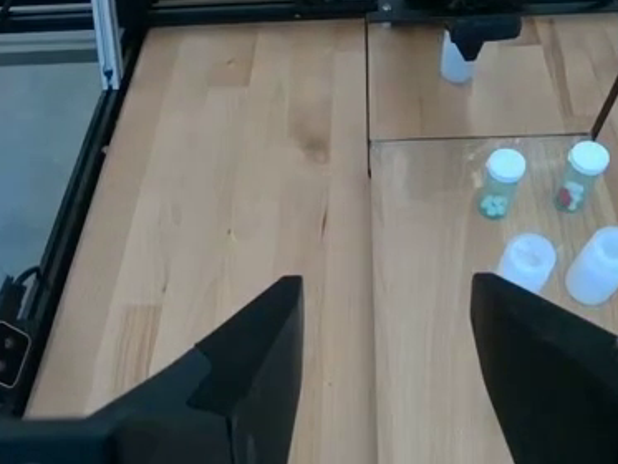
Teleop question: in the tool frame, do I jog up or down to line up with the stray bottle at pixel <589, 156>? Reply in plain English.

For pointing at the stray bottle at pixel <589, 156>, the required vertical shift in the gripper's own frame is down.

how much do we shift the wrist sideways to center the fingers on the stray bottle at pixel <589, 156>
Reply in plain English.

Relative to the jaws, the side-to-side position of the stray bottle at pixel <589, 156> is 16.7 centimetres to the right.

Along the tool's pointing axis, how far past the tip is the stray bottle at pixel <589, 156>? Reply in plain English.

Moving straight along its axis, the tool tip reaches the level of the stray bottle at pixel <589, 156> after 28.3 centimetres.

